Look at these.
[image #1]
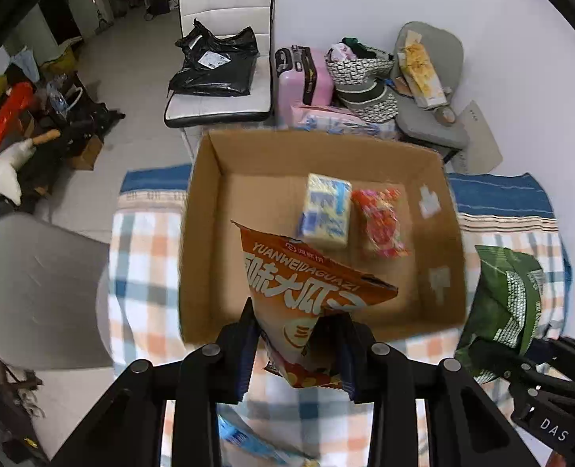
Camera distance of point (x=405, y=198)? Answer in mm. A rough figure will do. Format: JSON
{"answer_mm": 390}
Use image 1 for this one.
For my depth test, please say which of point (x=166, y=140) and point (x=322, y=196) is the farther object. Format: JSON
{"answer": "point (x=166, y=140)"}
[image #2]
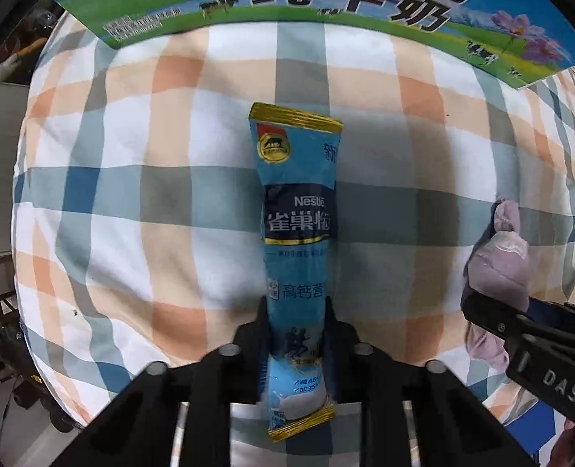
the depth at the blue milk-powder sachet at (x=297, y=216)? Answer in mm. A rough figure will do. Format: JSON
{"answer_mm": 87}
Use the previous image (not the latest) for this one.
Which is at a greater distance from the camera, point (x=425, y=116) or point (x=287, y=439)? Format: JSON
{"answer": "point (x=425, y=116)"}
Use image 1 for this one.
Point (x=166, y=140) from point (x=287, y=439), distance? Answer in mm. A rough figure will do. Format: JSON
{"answer_mm": 1493}
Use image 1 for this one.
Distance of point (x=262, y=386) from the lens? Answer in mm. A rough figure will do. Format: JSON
{"answer_mm": 288}
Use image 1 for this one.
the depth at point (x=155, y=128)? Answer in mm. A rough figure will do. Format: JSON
{"answer_mm": 1273}
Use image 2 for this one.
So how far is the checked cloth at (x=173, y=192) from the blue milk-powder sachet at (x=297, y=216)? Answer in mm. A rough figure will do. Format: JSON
{"answer_mm": 69}
